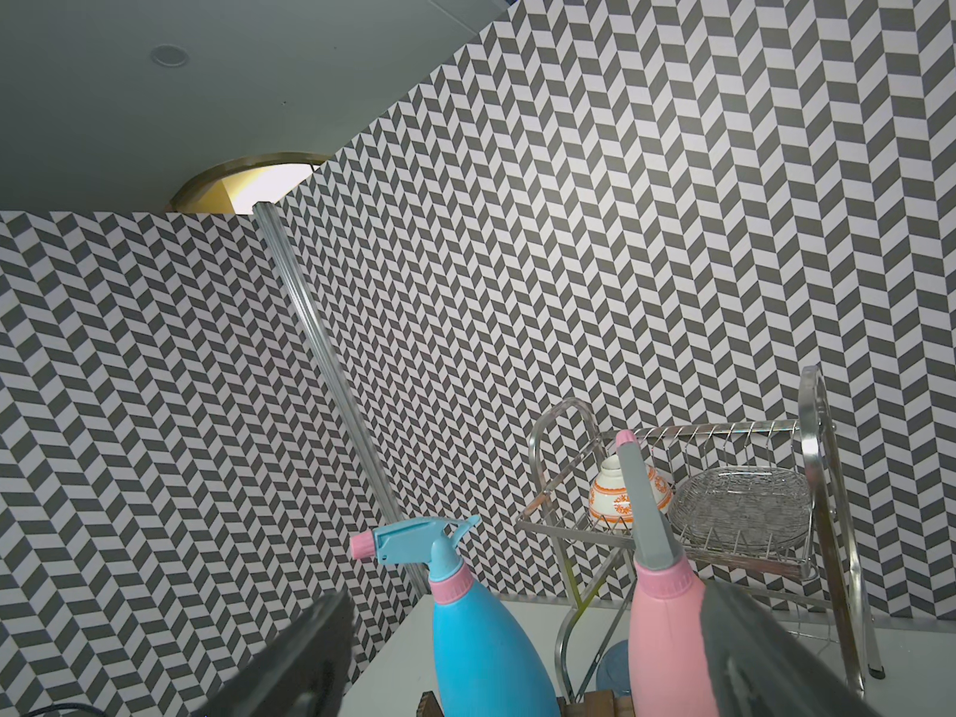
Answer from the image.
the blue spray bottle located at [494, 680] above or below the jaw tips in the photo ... Below.
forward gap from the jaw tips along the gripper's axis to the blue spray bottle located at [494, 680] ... 0.10 m.
